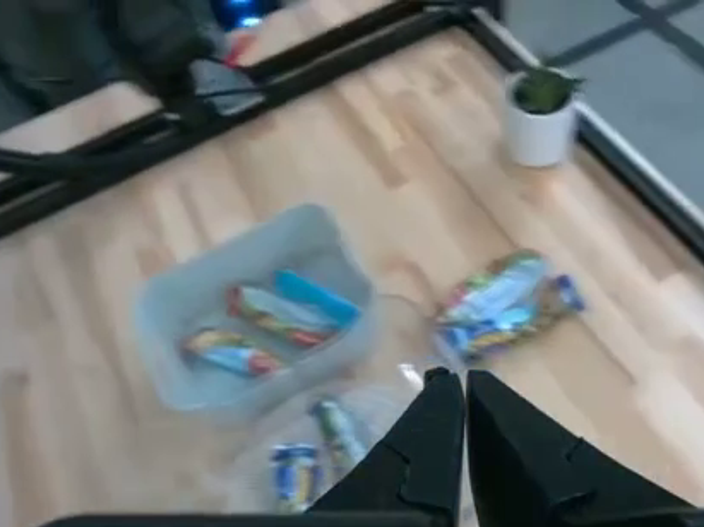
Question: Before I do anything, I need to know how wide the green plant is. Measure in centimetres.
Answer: about 5.4 centimetres

